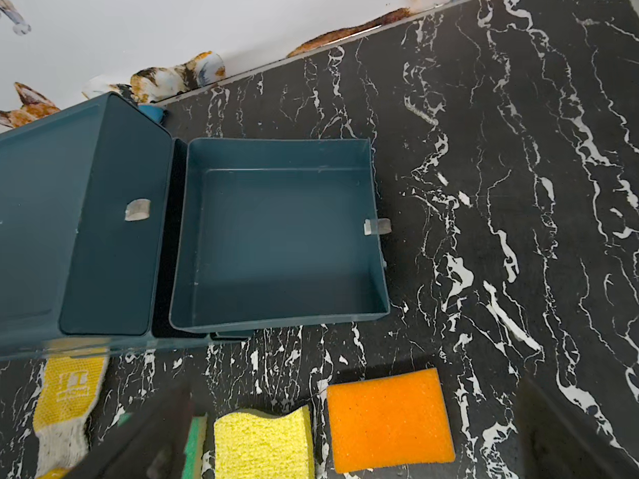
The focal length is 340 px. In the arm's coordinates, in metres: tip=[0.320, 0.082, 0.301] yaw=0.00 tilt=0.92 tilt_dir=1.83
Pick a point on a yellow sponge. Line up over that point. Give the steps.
Yellow sponge: pixel (264, 446)
Going straight down, the gripper lands at: (448, 369)
Error right in the picture ~ -0.190 m
Error up in the picture ~ -0.069 m
Picture right, in the arm's axes = (cos(yaw), sin(yaw)) = (cos(0.00), sin(0.00)) = (1.000, 0.000)
Picture up, in the arm's axes = (-sin(yaw), cos(yaw)) = (0.000, 1.000)
Move = error right * picture right + error up * picture up = -0.190 * (1.000, 0.000) + (-0.069) * (0.000, 1.000) = (-0.190, -0.069) m
Goal = tip + move = (0.320, 0.082) + (-0.190, -0.069) = (0.130, 0.013) m
Distance to move = sqrt((-0.190)**2 + (-0.069)**2) = 0.202 m
Lined up to begin with (within 0.02 m)? 0.202 >= 0.02, so no
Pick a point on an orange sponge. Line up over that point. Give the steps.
Orange sponge: pixel (387, 414)
Going straight down, the gripper lands at: (448, 369)
Error right in the picture ~ -0.059 m
Error up in the picture ~ -0.037 m
Picture right, in the arm's axes = (cos(yaw), sin(yaw)) = (cos(0.00), sin(0.00)) = (1.000, 0.000)
Picture up, in the arm's axes = (-sin(yaw), cos(yaw)) = (0.000, 1.000)
Move = error right * picture right + error up * picture up = -0.059 * (1.000, 0.000) + (-0.037) * (0.000, 1.000) = (-0.059, -0.037) m
Goal = tip + move = (0.320, 0.082) + (-0.059, -0.037) = (0.261, 0.045) m
Distance to move = sqrt((-0.059)**2 + (-0.037)**2) = 0.070 m
Lined up to begin with (within 0.02 m)? 0.070 >= 0.02, so no
